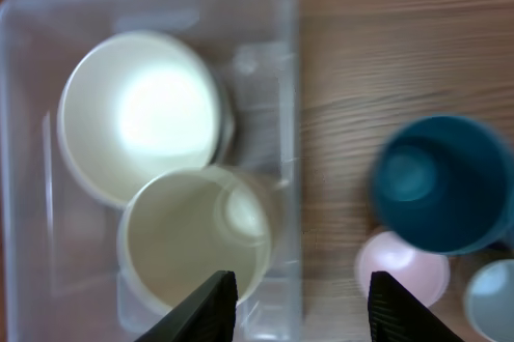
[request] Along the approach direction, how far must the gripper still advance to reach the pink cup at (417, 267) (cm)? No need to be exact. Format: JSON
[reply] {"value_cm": 19}
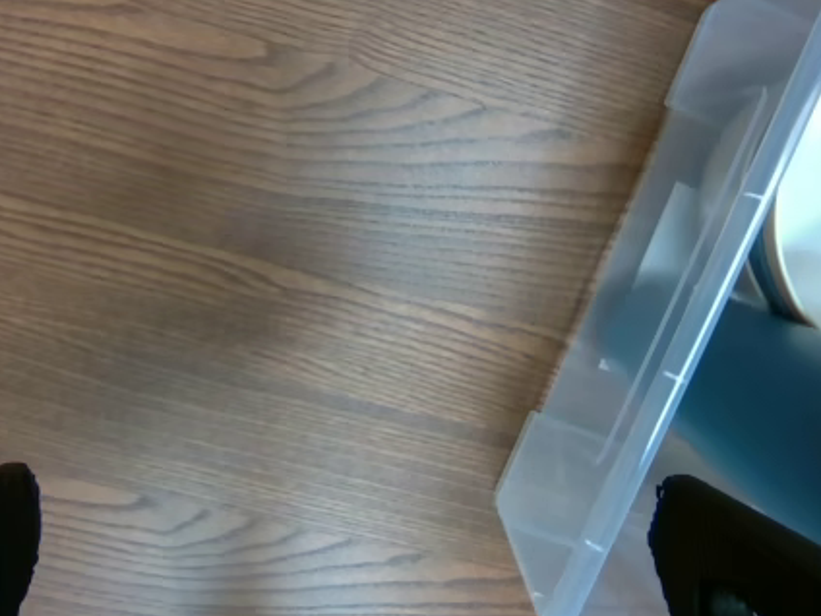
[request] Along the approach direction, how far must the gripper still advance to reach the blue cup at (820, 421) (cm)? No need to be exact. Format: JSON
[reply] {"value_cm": 13}
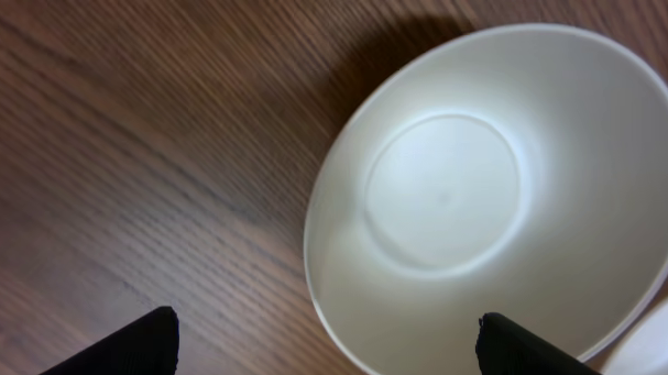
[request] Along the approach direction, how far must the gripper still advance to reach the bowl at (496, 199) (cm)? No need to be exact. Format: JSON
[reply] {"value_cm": 12}
